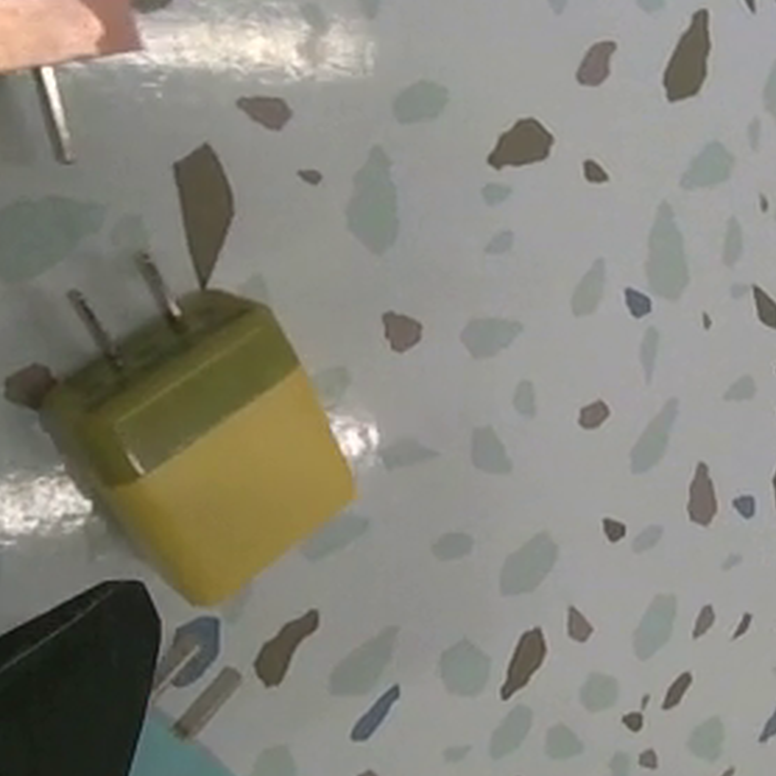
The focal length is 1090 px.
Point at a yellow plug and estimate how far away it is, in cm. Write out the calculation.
Location: (194, 431)
Opposite edges: (93, 488), (285, 339)
Size in the image = √((285 - 93)² + (488 - 339)²) = 243 px
True size ≈ 4.2 cm
Distance = focal length × true size / size in the image = 1090 × 4.2 / 243 = 18.8 cm
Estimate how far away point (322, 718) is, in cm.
25.2
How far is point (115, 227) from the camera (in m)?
0.20
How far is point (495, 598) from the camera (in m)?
0.28
